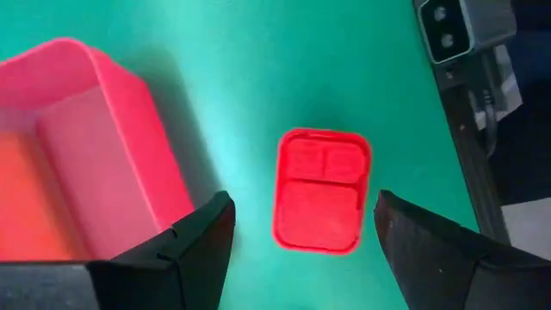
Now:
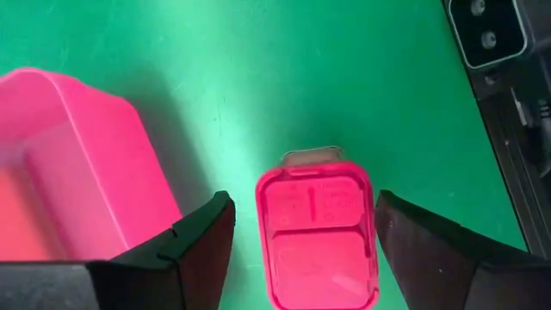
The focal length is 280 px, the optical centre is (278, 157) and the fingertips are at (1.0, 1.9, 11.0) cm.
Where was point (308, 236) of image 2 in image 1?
[315, 186]
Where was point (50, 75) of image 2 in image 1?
[86, 46]
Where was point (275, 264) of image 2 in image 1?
[283, 205]
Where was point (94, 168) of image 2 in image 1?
[123, 136]
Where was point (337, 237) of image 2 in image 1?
[338, 190]
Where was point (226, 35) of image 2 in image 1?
[230, 24]
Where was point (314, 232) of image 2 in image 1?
[320, 184]
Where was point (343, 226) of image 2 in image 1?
[344, 183]
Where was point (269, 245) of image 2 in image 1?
[282, 189]
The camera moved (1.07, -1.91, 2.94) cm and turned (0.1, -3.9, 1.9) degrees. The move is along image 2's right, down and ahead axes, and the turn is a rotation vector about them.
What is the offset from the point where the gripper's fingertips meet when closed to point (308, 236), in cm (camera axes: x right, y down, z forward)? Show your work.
Same point in image 1: (315, 186)
Lens distortion: small
With the camera's turn undone = (315, 186) rotated by (-0.1, 3.9, -1.9) degrees = (336, 185)
Disparity in y = 185 - 236 = -51 px
Pixels from centre = 185 - 157 = 28 px
Depth = (focal length × move down - pixels from centre × move ahead) / disparity = (280 × (-1.91) - 28 × 2.94) / (-51) = (-534.8 - 82.32) / (-51) = -617.12 / (-51) = 12.1 cm
Right of the camera = (x - centre x) × depth / focal length = (308 - 278) × 12.1 / 280 = 1.3 cm
Down from the camera = (y - centre y) × depth / focal length = (236 - 157) × 12.1 / 280 = 3.4 cm
From the fingertips = (right, down, depth) - fingertips = (1.3, 3.4, 12.1) - (1.0, 1.9, 11.0) = (0.3, 1.5, 1.1) cm
Between the fingers? no
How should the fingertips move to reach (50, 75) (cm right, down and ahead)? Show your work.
Same point in image 1: (86, 46)
Lens distortion: small
With the camera's turn undone = (86, 46) rotated by (-0.1, 3.9, -1.9) degrees = (110, 57)
Disparity in x = 110 - 50 = 60 px
Pixels from centre = 110 - 278 = -168 px
Depth = (focal length × move right - pixels from centre × move ahead) / disparity = (280 × 1.07 - (-168) × 2.94) / 60 = (299.6 - (-493.92)) / 60 = 793.52 / 60 = 13.2 cm
Right of the camera ≈ -10.9 cm
Down from the camera ≈ -3.9 cm
From the fingertips = (right, down, depth) - fingertips = (-10.9, -3.9, 13.2) - (1.0, 1.9, 11.0) = (-11.9, -5.8, 2.2) cm
Between the fingers? no
